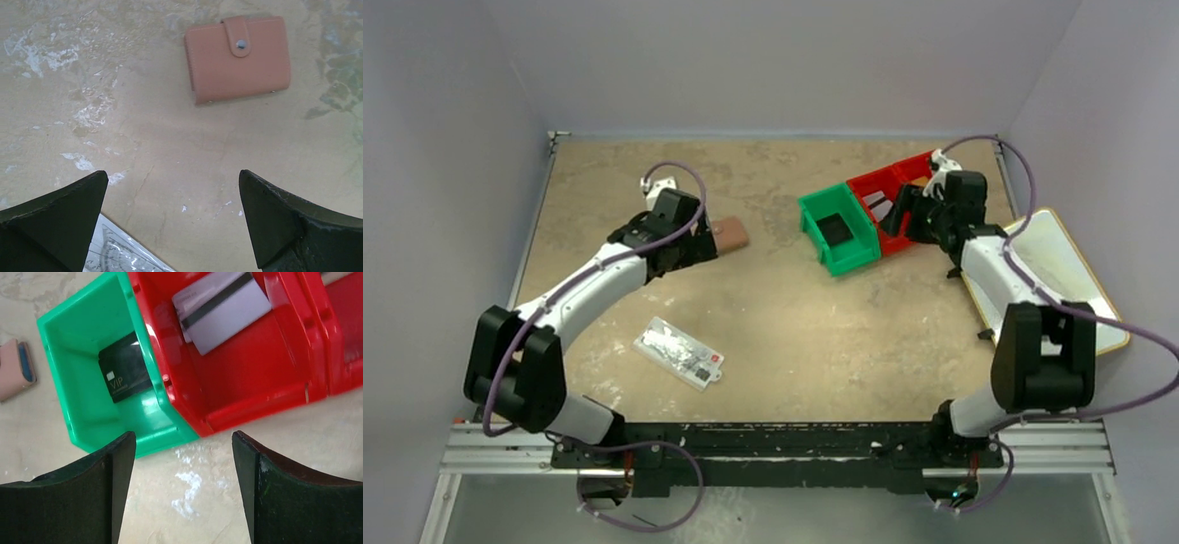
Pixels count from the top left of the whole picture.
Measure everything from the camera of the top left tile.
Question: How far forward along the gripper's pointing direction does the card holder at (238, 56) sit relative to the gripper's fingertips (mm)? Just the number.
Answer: 125

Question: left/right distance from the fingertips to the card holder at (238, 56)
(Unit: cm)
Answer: right: 6.3

